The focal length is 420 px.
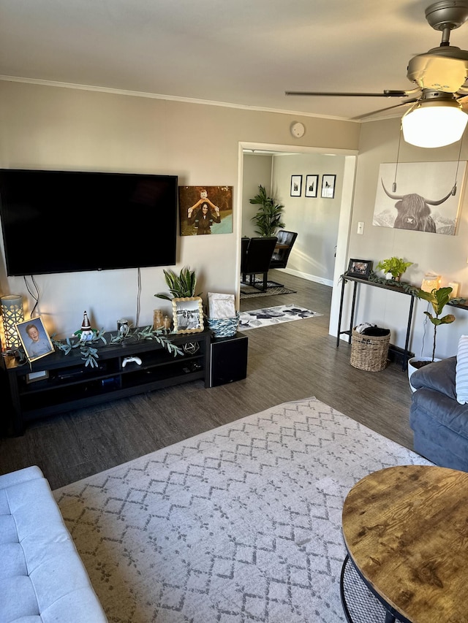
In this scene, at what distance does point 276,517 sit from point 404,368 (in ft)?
8.35

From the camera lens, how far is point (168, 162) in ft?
11.8

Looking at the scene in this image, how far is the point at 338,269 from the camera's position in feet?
16.5

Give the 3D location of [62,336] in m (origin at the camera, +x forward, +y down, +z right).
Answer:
(3.46, 0.20, -1.40)

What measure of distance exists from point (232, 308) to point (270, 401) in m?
0.90

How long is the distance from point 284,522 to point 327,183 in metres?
6.52

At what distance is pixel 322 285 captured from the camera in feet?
25.7

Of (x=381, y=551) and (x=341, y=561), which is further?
(x=341, y=561)

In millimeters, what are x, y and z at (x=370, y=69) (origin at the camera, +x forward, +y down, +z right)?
(2561, -1468, 825)

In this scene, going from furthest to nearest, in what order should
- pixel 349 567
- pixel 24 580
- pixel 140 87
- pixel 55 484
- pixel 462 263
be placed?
pixel 462 263 → pixel 140 87 → pixel 55 484 → pixel 349 567 → pixel 24 580

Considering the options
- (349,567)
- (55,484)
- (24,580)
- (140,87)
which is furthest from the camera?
(140,87)

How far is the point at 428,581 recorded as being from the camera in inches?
56.6

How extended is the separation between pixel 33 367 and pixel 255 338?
270 cm

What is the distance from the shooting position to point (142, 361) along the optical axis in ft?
11.7

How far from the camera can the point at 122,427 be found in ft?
10.4

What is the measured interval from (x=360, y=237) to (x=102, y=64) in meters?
3.19

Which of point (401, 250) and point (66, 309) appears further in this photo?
point (401, 250)

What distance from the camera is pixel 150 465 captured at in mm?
2730

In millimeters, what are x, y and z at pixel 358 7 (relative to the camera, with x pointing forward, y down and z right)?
(1715, -1232, 505)

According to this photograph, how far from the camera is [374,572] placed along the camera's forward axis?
1462 millimetres

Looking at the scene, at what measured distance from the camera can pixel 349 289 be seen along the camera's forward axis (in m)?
5.02

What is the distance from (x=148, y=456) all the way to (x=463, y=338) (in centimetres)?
227
